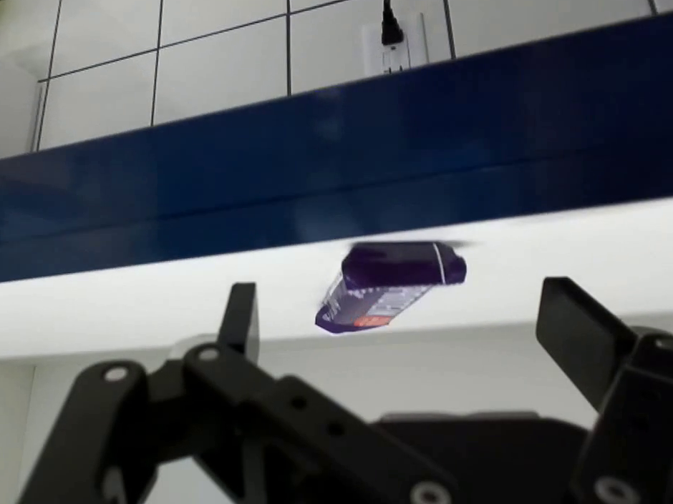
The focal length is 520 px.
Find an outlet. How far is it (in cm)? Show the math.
Location: (389, 59)
Opposite edges: (363, 48), (425, 40)
Apparent size = √((425 − 363)² + (48 − 40)²) = 63 px
True size ≈ 7.3 cm
Distance = focal length × true size ÷ apparent size = 520 × 7.3 ÷ 63 = 60.3 cm
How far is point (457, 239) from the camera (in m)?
0.215
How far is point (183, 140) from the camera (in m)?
0.255
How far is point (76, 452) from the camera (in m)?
0.084
